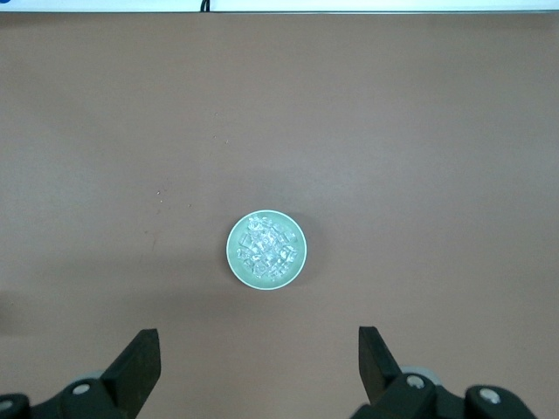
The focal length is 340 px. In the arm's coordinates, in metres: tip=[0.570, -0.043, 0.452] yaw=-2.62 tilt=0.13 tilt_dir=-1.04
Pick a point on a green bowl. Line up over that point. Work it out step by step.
Green bowl: at (284, 235)
Where the gripper would land: (273, 247)
Error right in the image ≈ 0.019 m
Error up in the image ≈ 0.020 m
Image right, in the arm's axes = (cos(yaw), sin(yaw)) = (cos(-2.62), sin(-2.62)) = (-0.867, -0.498)
Image up, in the arm's axes = (-sin(yaw), cos(yaw)) = (0.498, -0.867)
Move = error right × image right + error up × image up = 0.019 × (-0.867, -0.498) + 0.020 × (0.498, -0.867) = (-0.007, -0.027) m
Goal = tip + move = (0.570, -0.043) + (-0.007, -0.027) = (0.563, -0.070) m
Distance to move = √((-0.007)² + (-0.027)²) = 0.028 m
Already lined up (within 0.02 m)? 0.028 ≥ 0.02, so no
